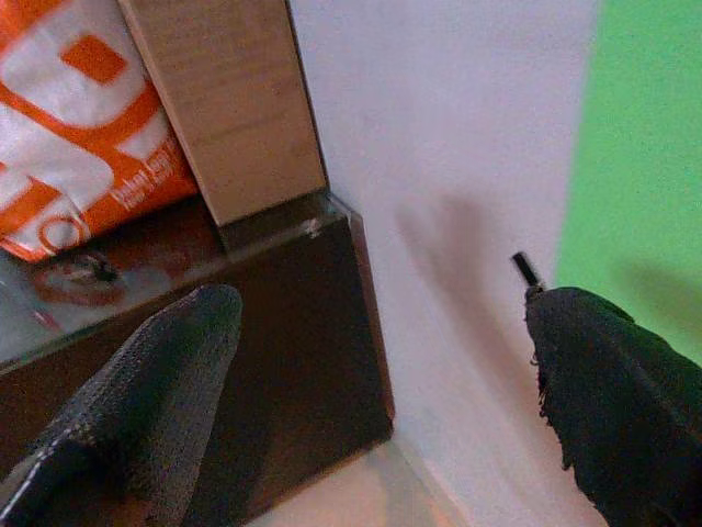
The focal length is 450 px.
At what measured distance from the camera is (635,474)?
2.64 inches

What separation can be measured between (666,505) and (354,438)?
0.831m

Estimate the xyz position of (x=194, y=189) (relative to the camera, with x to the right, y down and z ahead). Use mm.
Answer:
(-242, -103, 689)

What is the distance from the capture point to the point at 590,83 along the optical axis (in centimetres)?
24.7

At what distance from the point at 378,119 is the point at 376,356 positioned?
0.427m

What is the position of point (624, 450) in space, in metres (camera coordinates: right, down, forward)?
(0.043, 0.031, 0.069)

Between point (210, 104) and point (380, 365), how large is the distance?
0.493 m

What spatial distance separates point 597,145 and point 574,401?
22.4 cm

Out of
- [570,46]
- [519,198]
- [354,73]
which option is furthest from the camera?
[354,73]

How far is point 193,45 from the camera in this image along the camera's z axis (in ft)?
1.621

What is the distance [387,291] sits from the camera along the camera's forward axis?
2.101 feet

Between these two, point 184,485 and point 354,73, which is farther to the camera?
point 354,73

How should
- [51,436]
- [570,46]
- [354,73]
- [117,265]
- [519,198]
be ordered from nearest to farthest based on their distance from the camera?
[51,436]
[570,46]
[519,198]
[354,73]
[117,265]

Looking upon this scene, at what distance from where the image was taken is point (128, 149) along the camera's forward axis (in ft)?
1.990

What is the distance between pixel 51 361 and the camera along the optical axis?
491mm

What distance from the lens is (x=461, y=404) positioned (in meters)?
0.589

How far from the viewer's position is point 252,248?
21.70 inches

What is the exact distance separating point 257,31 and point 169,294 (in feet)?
1.059

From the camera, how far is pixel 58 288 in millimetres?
573

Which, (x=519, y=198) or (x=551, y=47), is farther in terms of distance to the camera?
(x=519, y=198)

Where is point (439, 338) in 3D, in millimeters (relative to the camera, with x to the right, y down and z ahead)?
(112, 104, 561)

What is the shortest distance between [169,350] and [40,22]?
61.3 centimetres

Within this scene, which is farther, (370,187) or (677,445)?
(370,187)
